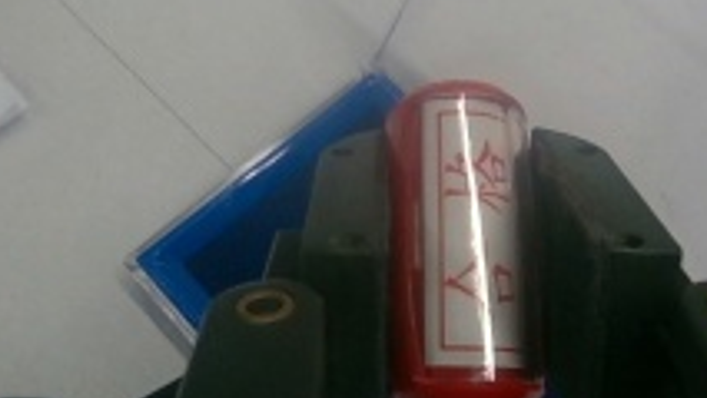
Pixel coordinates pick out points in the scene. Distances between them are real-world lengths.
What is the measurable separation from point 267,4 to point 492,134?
14.5cm

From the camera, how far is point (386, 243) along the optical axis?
3.16 inches

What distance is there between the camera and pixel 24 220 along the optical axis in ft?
0.648

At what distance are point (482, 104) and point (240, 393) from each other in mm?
58

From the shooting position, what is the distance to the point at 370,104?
0.198 metres

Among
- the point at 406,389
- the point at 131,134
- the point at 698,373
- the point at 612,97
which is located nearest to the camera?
the point at 698,373

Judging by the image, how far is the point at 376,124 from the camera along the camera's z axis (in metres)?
0.197

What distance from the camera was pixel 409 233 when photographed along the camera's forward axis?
95 mm

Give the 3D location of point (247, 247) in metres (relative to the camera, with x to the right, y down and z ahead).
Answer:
(-0.026, 0.012, 0.183)

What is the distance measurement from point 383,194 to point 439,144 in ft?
0.043

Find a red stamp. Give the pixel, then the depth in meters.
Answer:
(456,237), 0.094 meters

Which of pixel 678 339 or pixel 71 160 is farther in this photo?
pixel 71 160

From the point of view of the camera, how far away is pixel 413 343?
9.0cm

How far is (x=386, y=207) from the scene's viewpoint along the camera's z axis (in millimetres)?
88

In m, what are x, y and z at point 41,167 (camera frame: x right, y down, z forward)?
(-0.086, -0.009, 0.203)

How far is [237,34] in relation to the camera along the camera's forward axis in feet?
0.731

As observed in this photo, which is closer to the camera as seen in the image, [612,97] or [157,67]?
[612,97]

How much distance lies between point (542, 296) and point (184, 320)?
0.349ft
